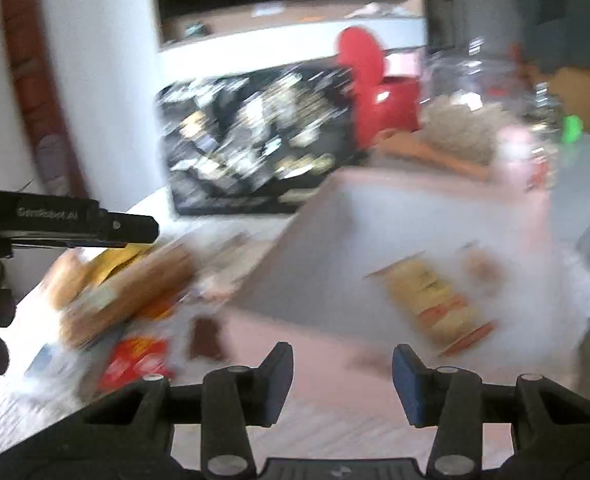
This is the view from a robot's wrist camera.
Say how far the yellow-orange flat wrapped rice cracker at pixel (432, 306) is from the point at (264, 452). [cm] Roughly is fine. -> 15
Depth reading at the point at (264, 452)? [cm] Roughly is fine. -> 20
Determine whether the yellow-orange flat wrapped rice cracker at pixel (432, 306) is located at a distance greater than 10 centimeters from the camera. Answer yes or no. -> Yes.
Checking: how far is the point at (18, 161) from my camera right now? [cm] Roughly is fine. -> 120
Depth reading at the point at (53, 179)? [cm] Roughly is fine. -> 154
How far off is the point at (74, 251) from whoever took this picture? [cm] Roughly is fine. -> 34
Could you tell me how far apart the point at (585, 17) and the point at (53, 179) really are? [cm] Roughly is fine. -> 240
